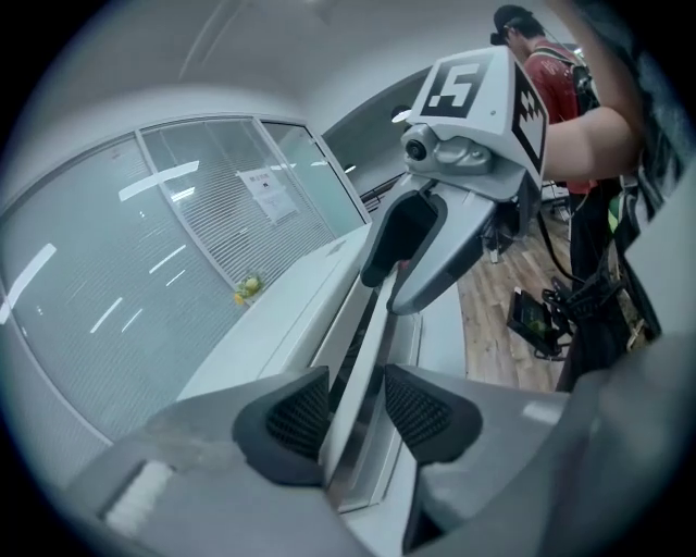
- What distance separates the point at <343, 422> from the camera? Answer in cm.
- approx. 7.2 cm
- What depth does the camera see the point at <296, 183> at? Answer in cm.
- approx. 139.5 cm
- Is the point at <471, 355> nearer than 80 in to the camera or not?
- yes
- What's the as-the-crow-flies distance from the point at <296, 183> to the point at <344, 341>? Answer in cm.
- approx. 169.0 cm
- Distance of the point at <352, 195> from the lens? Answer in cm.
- approx. 223.6 cm
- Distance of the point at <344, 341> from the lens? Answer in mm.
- approx. 139 mm
